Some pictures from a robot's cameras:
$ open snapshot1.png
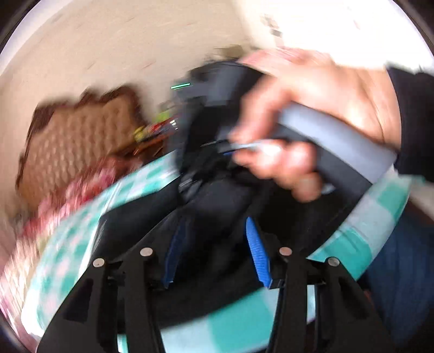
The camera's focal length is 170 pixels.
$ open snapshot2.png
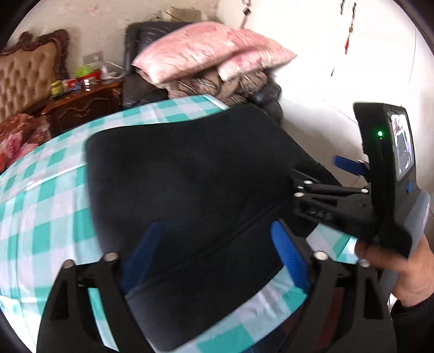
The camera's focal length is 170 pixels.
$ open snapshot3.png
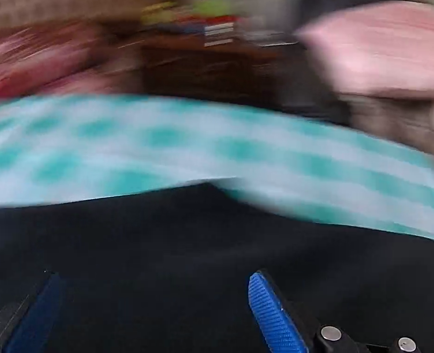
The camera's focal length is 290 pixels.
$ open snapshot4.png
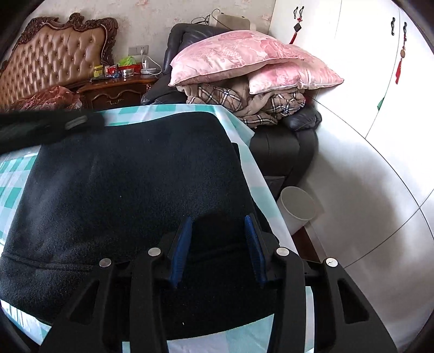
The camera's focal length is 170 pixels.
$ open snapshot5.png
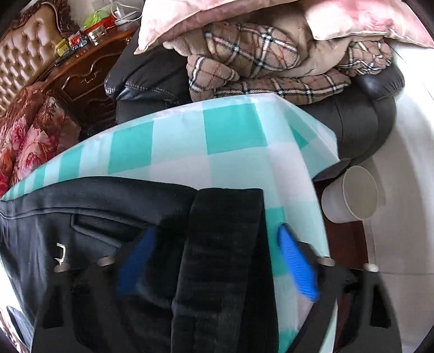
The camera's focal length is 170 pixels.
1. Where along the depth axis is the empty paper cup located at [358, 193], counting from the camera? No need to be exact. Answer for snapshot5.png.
From where the picture was taken, the empty paper cup located at [358, 193] is about 0.6 m away.
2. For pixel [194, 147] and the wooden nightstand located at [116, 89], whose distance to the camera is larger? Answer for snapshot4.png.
Of pixel [194, 147] and the wooden nightstand located at [116, 89], the more distant from the viewpoint is the wooden nightstand located at [116, 89].
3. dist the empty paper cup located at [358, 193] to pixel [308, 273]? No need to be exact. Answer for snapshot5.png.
From the empty paper cup located at [358, 193] to pixel [308, 273] it is 0.7 m.
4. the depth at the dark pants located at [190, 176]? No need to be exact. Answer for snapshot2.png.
The camera sees the dark pants located at [190, 176] at a depth of 0.2 m.
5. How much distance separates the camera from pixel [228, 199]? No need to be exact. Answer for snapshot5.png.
The range from the camera to pixel [228, 199] is 0.1 m.
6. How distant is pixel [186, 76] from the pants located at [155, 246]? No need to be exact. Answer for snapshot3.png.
The distance of the pants located at [155, 246] from pixel [186, 76] is about 0.9 m.
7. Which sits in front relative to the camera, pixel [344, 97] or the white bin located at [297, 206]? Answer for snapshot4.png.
Of the white bin located at [297, 206] and pixel [344, 97], the one nearer the lens is pixel [344, 97].
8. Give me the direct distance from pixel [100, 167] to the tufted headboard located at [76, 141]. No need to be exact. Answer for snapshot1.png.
The 3D distance between pixel [100, 167] and the tufted headboard located at [76, 141] comes to 0.6 m.
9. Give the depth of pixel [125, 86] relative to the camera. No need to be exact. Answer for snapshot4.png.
The distance between the lens and pixel [125, 86] is 0.8 m.
